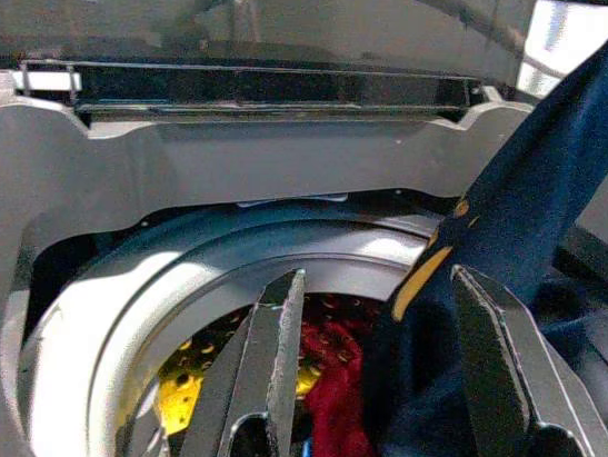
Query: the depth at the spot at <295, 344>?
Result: ~0.093 metres
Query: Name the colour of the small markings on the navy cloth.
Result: Yellow-orange
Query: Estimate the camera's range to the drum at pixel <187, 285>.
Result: ~0.400 metres
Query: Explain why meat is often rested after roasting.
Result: Resting lets the juices settle so that less runs out when the meat is cut.
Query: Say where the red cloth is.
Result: Inside the washing machine drum
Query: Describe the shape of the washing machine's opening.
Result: The opening is round.
